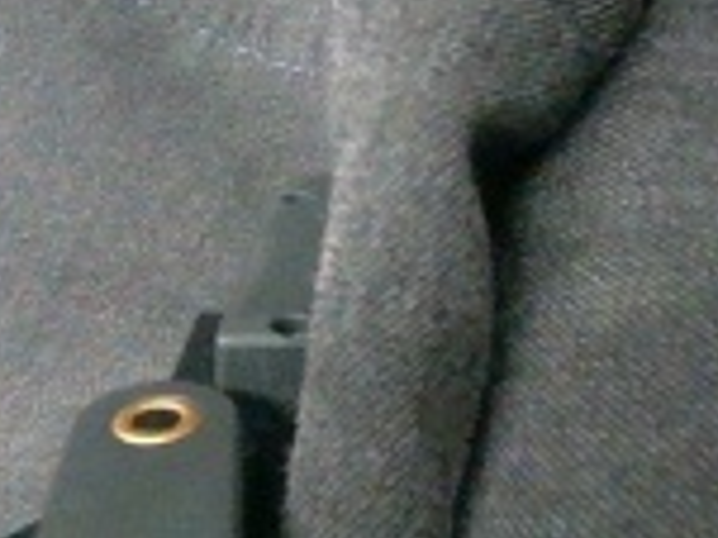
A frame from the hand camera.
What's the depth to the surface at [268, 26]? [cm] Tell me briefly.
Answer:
Somewhere near 12 centimetres.
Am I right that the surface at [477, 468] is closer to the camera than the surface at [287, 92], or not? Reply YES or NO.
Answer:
YES
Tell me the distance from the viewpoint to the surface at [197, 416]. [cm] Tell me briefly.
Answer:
7 centimetres.
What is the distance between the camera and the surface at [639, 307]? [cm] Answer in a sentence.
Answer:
That's 6 centimetres.
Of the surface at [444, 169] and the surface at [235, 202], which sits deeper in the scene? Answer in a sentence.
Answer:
The surface at [235, 202] is further away.
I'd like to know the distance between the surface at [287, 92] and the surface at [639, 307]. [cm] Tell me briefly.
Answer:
About 6 centimetres apart.
